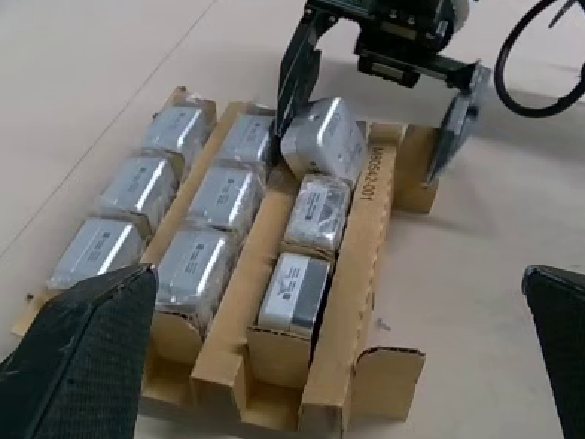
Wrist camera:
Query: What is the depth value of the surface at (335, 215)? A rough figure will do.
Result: 11 in.
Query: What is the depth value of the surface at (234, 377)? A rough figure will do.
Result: 9 in.
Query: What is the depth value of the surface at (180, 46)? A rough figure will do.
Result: 19 in.
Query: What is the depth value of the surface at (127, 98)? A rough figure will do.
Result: 16 in.
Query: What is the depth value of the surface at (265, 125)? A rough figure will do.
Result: 13 in.
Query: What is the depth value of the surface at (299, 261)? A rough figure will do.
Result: 10 in.
